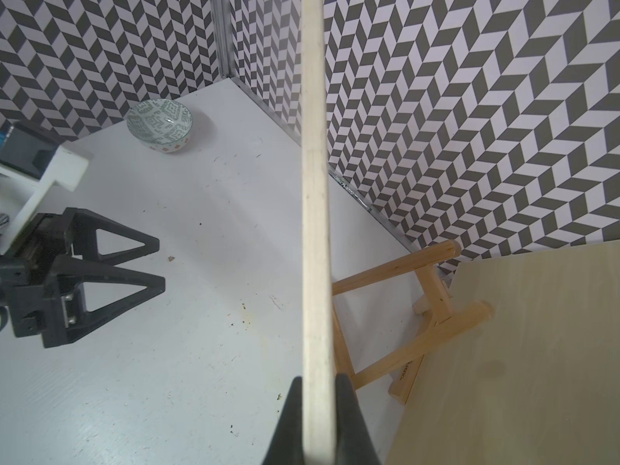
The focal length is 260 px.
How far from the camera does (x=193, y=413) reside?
0.369 metres

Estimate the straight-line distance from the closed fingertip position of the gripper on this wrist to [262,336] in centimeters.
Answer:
37.2

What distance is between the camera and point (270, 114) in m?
0.687

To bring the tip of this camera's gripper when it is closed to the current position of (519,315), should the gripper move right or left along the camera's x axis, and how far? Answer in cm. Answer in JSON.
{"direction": "right", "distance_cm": 28.4}

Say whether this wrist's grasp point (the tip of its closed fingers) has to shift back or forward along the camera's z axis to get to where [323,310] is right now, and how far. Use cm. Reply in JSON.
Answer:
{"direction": "back", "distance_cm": 2.1}

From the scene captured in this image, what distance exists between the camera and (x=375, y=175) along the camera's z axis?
0.589 metres

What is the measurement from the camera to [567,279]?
35.5cm

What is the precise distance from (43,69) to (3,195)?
0.439 meters

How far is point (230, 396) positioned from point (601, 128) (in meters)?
0.579

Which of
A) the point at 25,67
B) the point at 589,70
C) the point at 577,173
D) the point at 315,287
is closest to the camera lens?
the point at 315,287

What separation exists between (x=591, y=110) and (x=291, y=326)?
477 millimetres

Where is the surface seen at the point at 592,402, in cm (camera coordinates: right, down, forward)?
(25.6, 14.5, 24.9)

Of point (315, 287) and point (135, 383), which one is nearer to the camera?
point (315, 287)

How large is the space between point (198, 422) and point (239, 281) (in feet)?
0.678

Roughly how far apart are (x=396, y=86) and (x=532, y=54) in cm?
17.6

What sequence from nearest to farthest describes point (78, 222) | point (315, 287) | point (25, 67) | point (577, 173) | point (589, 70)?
point (315, 287)
point (78, 222)
point (589, 70)
point (577, 173)
point (25, 67)

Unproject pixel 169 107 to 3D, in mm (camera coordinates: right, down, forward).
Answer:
(-320, -263, 576)

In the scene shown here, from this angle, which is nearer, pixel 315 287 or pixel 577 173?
pixel 315 287

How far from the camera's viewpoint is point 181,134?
22.67 inches

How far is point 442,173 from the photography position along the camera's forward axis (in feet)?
1.584

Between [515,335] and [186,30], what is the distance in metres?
0.814

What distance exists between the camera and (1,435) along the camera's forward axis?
0.308 m

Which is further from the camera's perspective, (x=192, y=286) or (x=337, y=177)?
(x=337, y=177)

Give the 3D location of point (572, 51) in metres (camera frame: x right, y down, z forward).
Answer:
(0.286, -0.186, 0.308)

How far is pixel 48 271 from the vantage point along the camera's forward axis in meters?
0.197

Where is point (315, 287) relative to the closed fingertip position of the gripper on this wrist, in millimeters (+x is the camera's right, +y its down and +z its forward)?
(2, -38, -20)

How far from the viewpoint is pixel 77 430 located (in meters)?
0.329
